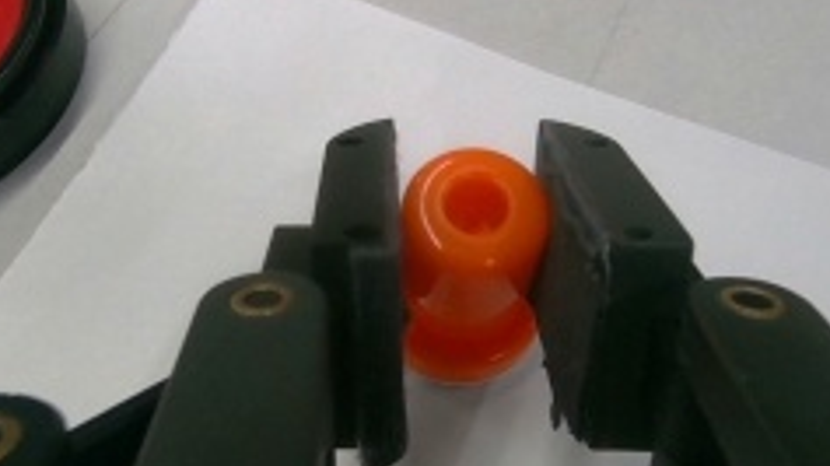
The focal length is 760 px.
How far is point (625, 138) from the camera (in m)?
0.133
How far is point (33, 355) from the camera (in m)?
0.114
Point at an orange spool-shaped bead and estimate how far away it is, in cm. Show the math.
Location: (471, 201)
Edges: (476, 152), (476, 380)
Span in the image = 380 - 152 = 228 px
Physical span ≈ 3.2 cm
Distance = focal length * physical span / span in the image = 760 * 3.2 / 228 = 10.7 cm
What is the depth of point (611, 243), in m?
0.077
